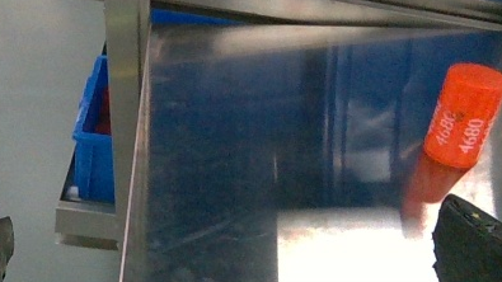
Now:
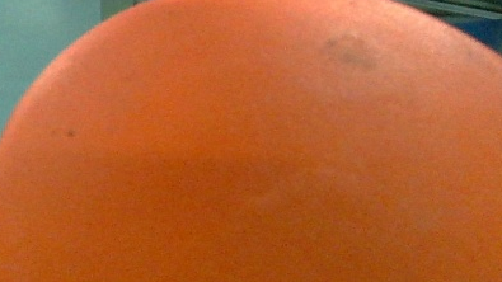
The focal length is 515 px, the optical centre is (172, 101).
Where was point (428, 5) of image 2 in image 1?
[429, 17]
